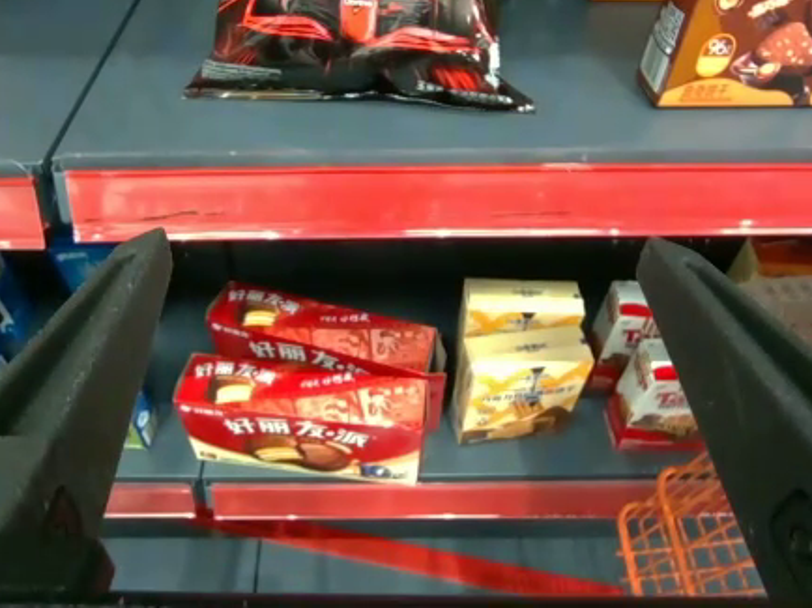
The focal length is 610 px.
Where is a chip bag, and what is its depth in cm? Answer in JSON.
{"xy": [358, 15], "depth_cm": 34.2}
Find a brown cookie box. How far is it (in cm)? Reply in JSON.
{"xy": [799, 19], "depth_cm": 35.2}
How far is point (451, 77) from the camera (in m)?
0.364
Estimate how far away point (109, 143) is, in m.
0.353
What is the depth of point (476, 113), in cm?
38.8
